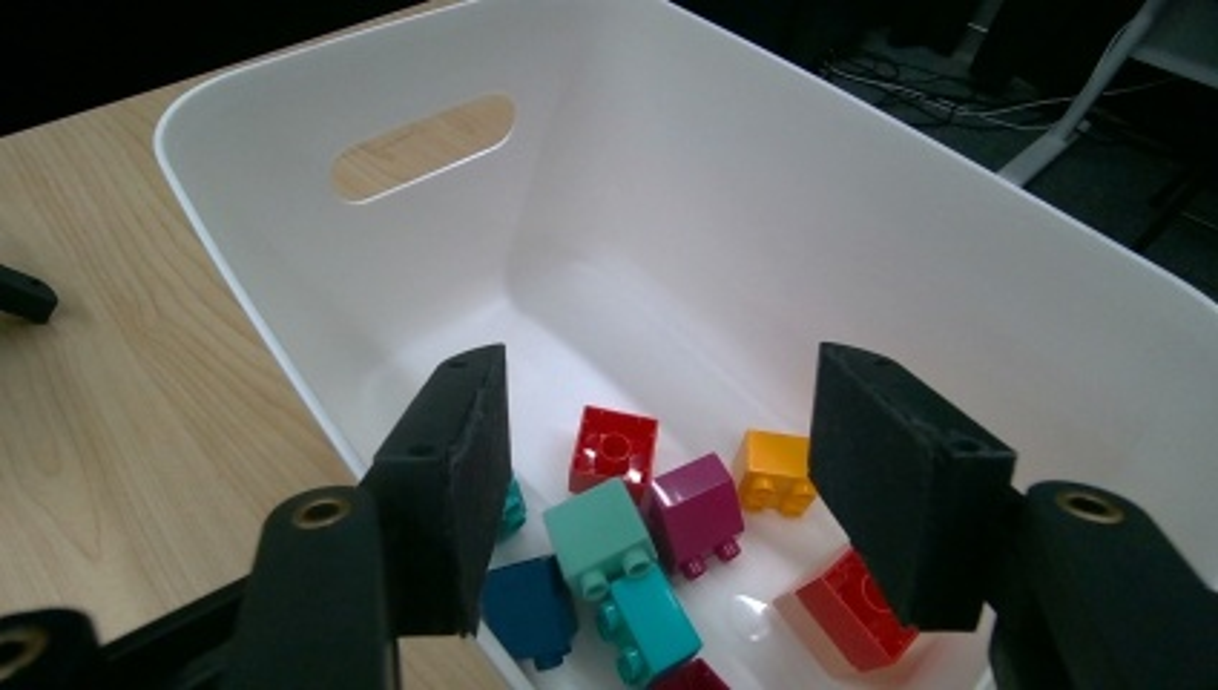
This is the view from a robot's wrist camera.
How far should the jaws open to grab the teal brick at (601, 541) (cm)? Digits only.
3.0
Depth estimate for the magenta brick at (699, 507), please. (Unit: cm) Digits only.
22.9
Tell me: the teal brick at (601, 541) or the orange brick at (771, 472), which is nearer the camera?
teal brick
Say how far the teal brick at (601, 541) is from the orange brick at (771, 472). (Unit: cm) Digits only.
7.5
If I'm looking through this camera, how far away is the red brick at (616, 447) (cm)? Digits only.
24.8
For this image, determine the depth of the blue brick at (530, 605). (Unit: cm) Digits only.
20.9
